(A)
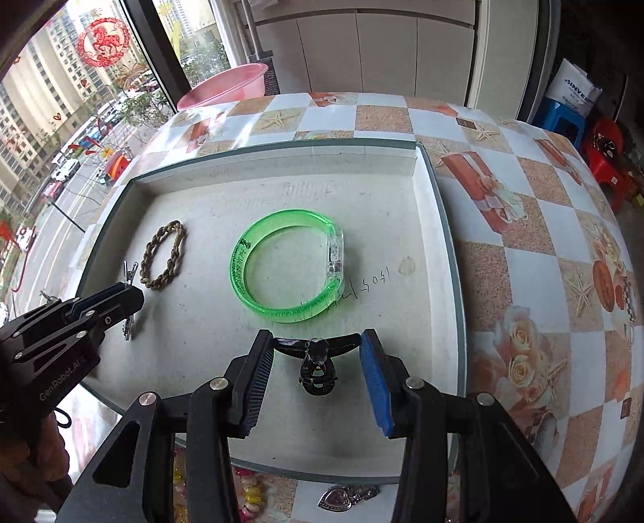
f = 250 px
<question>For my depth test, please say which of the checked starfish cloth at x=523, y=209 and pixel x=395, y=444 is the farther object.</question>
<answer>the checked starfish cloth at x=523, y=209</answer>
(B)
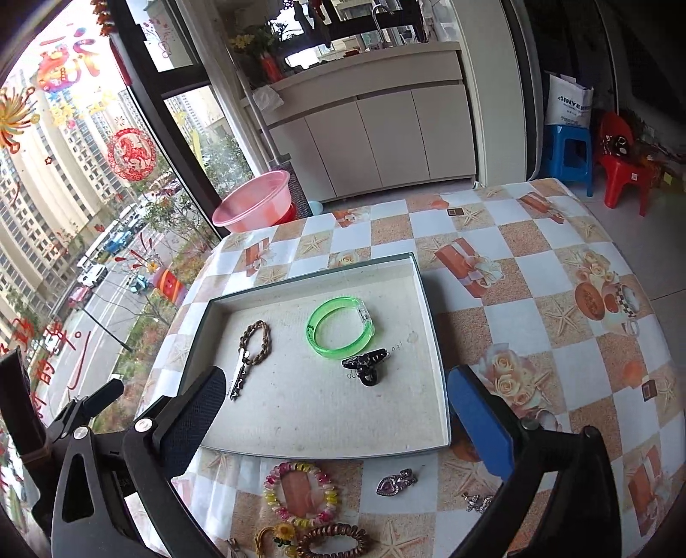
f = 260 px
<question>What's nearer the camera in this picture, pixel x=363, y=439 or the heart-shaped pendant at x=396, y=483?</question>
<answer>the heart-shaped pendant at x=396, y=483</answer>
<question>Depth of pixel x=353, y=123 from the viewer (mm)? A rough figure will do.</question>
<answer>1175 mm</answer>
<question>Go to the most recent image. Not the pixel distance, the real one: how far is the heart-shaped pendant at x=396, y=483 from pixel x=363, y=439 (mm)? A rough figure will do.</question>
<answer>50 mm</answer>
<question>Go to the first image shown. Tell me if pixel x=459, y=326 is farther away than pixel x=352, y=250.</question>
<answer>no</answer>
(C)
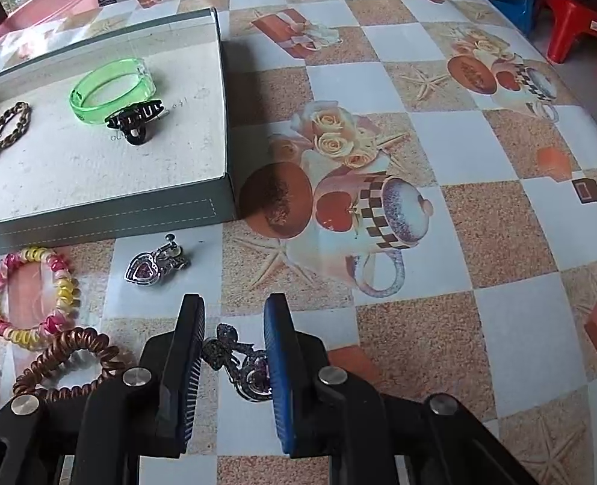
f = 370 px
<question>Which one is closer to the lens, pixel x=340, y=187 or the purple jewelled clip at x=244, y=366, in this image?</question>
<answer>the purple jewelled clip at x=244, y=366</answer>
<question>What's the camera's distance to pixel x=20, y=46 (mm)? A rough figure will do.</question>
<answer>355 mm</answer>
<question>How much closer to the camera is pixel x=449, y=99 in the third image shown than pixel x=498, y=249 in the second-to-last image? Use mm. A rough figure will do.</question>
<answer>45 mm</answer>
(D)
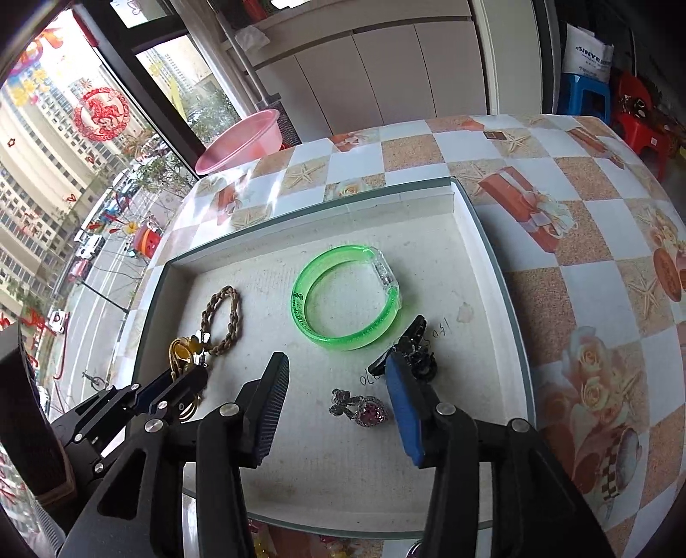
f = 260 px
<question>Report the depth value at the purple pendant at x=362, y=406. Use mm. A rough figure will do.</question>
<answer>134 mm</answer>
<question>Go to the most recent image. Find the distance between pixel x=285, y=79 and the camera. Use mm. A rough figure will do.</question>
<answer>968 mm</answer>
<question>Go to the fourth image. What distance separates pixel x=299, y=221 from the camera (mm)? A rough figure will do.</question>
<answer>204 mm</answer>
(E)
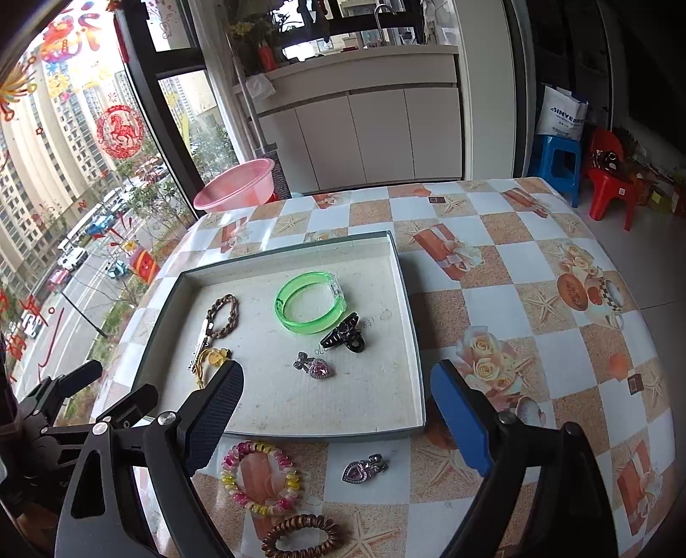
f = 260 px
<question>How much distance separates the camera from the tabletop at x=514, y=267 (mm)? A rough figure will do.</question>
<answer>253 mm</answer>
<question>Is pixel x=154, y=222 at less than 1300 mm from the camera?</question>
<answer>yes</answer>
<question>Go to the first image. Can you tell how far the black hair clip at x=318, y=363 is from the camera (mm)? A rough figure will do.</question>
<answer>108 mm</answer>
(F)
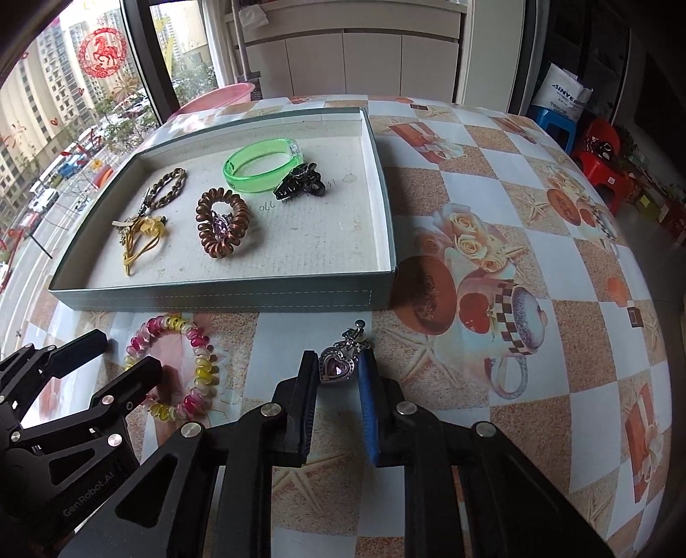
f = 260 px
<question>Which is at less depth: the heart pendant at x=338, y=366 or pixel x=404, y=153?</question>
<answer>the heart pendant at x=338, y=366</answer>
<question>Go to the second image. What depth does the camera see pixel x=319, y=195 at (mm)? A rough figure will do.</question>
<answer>1566 mm</answer>
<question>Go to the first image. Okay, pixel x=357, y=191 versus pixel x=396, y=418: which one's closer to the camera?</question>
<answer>pixel x=396, y=418</answer>
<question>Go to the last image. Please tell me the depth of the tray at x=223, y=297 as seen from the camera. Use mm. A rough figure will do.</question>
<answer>130 mm</answer>
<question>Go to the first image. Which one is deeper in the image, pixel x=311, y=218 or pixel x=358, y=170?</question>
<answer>pixel x=358, y=170</answer>
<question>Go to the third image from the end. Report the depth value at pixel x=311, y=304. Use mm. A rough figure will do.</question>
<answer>189 mm</answer>
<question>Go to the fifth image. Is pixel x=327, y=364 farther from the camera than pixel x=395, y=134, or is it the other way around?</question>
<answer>pixel x=395, y=134</answer>
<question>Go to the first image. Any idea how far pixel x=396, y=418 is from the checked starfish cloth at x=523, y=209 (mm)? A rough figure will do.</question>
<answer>213 mm</answer>
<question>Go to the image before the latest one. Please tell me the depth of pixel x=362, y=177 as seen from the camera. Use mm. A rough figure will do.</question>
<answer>1444 mm</answer>
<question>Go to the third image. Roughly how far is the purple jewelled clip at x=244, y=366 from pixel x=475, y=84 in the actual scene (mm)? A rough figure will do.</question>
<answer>270 mm</answer>
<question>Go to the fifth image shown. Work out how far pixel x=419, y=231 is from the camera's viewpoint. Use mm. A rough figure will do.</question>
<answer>328 mm</answer>
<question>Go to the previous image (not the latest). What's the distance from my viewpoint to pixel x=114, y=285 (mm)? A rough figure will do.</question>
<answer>700 mm</answer>
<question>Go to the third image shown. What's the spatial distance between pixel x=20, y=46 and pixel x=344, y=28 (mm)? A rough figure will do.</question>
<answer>440 mm</answer>
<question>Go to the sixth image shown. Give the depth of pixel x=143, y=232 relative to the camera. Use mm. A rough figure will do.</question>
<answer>182 mm</answer>
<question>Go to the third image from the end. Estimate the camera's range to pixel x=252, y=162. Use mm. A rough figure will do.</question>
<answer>369 mm</answer>
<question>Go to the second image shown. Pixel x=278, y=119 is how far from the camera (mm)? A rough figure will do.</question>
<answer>1179 mm</answer>
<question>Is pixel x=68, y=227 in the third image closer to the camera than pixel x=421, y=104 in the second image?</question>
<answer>yes</answer>
